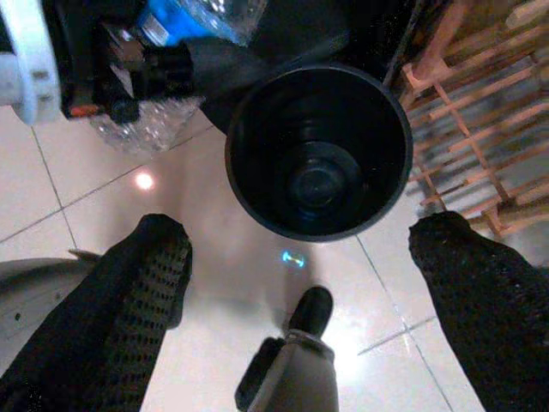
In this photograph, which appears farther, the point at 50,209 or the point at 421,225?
the point at 50,209

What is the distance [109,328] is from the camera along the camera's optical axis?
0.198 feet

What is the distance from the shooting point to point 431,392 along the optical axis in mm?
586

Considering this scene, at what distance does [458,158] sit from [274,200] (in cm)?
34.0

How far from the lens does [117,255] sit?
0.242 ft

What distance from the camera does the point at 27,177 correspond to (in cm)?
76.1

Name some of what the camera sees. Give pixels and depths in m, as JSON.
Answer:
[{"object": "black rubbish bin", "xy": [317, 154], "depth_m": 0.649}]

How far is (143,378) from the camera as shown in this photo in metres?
0.072

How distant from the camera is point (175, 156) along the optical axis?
71.6 centimetres

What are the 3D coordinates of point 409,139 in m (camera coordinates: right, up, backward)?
(0.168, 0.077, -0.428)

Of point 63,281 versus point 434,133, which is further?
point 434,133

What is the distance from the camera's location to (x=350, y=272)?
638 mm

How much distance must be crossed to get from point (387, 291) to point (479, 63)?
0.389 metres

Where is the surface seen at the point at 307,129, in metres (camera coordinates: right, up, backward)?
(0.058, 0.126, -0.607)

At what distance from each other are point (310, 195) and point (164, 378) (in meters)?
0.439

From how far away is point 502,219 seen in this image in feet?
1.286

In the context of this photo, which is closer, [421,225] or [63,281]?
[421,225]

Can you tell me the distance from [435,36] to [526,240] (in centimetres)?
44.1
